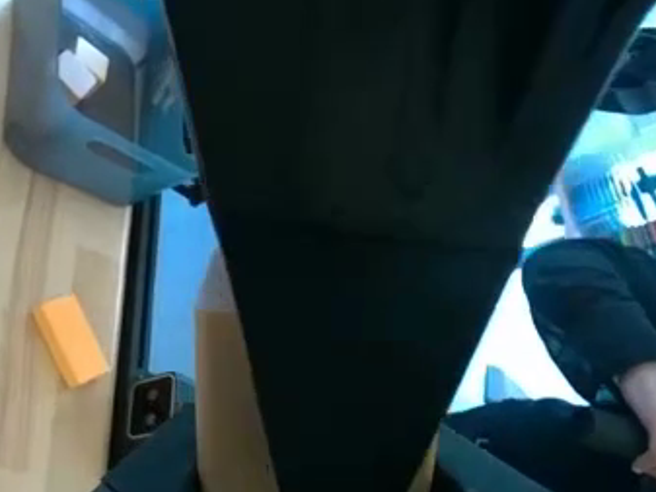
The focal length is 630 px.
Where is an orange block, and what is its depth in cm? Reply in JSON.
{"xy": [63, 323], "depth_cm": 45.0}
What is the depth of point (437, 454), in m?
0.083
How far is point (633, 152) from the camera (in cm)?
289.9
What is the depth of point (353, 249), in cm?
5.9
